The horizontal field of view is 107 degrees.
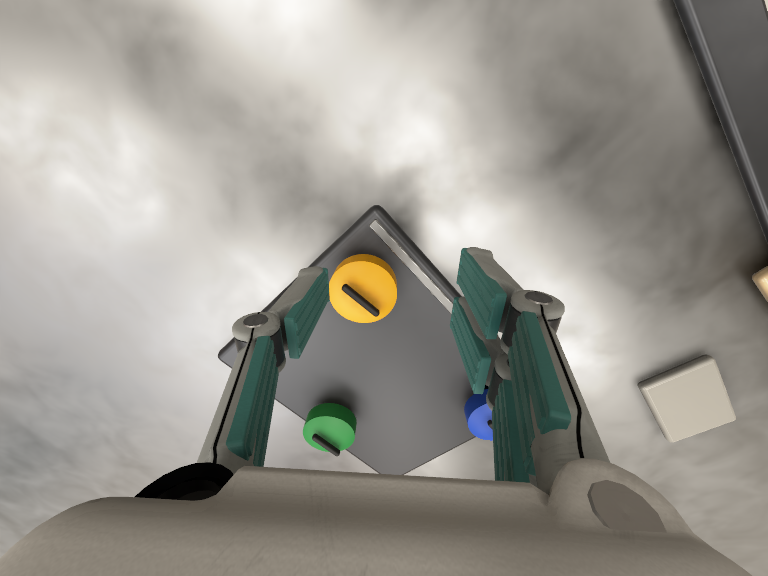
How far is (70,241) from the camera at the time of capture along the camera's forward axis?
24.6 cm

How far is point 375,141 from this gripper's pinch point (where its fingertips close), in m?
0.135

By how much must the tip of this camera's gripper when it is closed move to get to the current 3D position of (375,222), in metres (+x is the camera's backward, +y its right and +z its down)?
(-0.083, -0.010, -0.055)

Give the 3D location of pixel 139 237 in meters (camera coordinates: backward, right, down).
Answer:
(-0.243, -0.207, -0.043)

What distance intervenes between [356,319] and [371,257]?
50 mm

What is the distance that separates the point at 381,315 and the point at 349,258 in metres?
0.050

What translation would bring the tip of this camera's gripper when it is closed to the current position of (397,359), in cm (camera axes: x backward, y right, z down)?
(-14.1, 1.0, 6.1)

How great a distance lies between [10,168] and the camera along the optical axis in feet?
0.729

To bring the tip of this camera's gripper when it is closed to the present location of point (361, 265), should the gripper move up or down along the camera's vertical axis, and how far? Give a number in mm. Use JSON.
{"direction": "up", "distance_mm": 23}

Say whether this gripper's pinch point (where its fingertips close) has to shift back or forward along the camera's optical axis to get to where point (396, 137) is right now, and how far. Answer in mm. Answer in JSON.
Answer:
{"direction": "forward", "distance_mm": 74}

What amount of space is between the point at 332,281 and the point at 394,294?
4.7 cm

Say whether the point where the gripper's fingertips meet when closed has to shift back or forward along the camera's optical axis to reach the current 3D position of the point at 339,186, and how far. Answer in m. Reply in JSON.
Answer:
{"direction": "forward", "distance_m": 0.090}

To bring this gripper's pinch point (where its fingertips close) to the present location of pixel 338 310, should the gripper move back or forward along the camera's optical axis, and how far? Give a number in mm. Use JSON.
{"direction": "forward", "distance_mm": 91}

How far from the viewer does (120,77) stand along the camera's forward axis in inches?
7.65

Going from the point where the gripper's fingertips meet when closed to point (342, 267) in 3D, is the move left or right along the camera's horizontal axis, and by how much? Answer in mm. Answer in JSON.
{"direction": "left", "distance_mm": 33}

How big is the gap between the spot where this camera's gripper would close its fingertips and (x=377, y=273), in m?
0.078

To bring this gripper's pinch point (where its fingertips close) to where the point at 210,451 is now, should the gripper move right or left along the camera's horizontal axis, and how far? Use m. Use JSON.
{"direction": "left", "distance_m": 0.038}

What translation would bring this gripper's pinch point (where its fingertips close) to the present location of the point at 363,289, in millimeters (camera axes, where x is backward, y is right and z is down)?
(-78, -18, -5)

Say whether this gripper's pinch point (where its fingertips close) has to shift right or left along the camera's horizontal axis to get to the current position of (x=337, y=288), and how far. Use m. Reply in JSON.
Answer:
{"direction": "left", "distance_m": 0.037}

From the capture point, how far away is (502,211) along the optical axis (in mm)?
224
